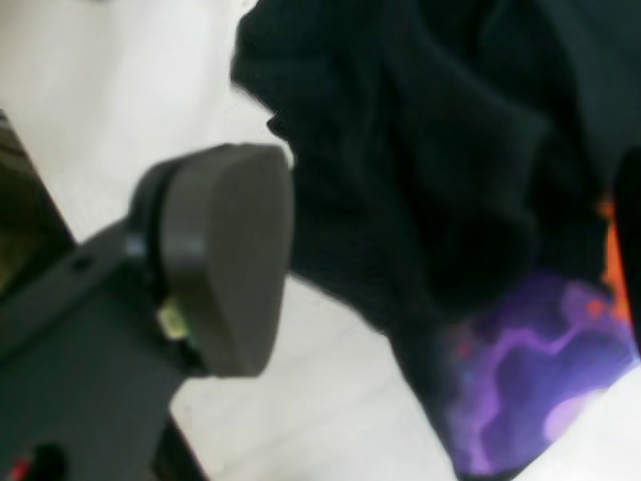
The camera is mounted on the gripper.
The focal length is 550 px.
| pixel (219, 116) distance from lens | 326 mm |
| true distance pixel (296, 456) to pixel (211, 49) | 230 mm |
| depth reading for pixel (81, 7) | 422 mm |
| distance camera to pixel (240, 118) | 317 mm |
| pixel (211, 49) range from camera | 340 mm |
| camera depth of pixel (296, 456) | 265 mm |
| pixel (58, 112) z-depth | 410 mm |
